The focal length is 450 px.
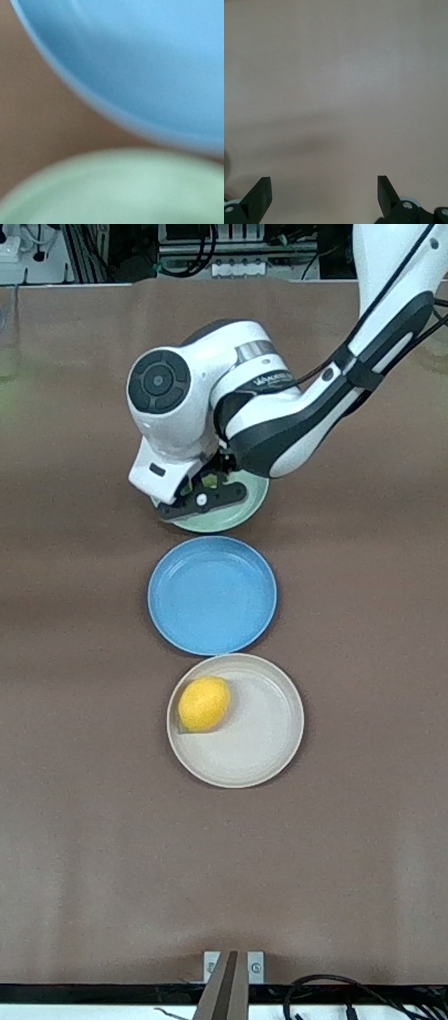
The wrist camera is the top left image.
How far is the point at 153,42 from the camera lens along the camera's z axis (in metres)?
0.209

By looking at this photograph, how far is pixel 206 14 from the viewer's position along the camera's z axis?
0.200m

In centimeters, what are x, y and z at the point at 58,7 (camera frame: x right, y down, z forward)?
(-2.3, -4.5, 20.5)

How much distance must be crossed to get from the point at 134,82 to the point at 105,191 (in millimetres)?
58

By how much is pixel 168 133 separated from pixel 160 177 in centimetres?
2.6

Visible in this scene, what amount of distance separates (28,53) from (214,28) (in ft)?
0.296

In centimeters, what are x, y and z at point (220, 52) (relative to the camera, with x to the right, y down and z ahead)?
(5.0, -2.7, 20.2)

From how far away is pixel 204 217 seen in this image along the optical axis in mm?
219

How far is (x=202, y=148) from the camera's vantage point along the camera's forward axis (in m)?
0.214

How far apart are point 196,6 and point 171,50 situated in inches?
0.87

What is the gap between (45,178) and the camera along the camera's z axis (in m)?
0.224

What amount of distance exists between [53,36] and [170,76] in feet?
0.179

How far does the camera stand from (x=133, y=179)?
22.2cm

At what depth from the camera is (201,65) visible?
0.205 metres

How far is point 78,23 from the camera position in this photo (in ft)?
0.684

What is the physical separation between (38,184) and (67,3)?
0.087m

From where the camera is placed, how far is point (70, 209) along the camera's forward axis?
23.4 cm

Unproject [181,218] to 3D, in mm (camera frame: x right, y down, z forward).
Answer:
(36, 54, 222)
